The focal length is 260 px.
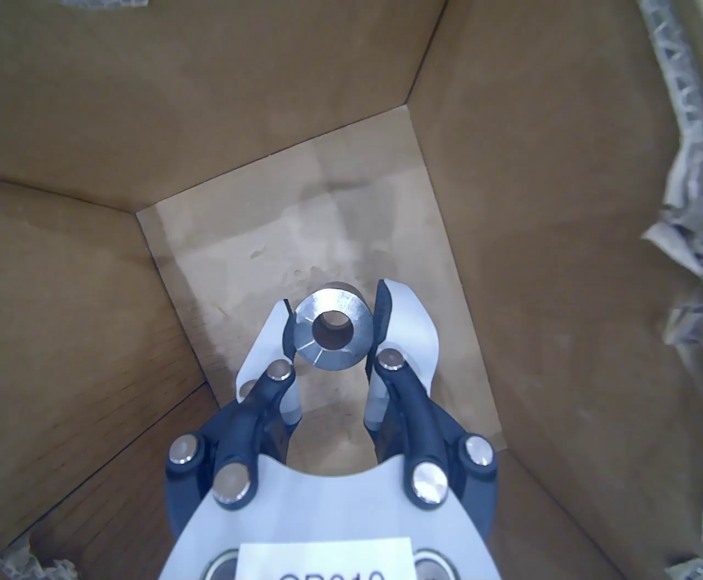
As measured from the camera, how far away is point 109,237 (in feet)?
0.554

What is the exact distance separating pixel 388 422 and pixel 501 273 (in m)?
0.111

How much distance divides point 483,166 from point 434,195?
6.9 centimetres

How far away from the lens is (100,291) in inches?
5.98

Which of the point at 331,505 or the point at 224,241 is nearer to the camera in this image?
the point at 331,505

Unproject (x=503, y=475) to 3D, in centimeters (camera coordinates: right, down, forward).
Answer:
(13.0, 14.3, 21.0)

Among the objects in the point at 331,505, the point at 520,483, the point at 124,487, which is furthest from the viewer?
the point at 520,483

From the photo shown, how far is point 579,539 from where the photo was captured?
0.144 metres

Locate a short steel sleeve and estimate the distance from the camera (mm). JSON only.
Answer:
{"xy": [360, 325], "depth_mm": 111}

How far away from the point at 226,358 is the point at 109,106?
175 mm

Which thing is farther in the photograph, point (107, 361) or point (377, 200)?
point (377, 200)

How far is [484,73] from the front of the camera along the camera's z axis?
10.3cm

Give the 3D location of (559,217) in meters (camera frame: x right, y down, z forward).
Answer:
(0.083, -0.031, 0.096)

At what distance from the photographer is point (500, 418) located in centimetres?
22.1

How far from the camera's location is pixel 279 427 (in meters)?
0.087

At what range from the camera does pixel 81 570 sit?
0.312 ft

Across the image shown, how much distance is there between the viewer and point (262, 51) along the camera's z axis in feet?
0.335

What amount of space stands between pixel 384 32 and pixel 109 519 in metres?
0.264
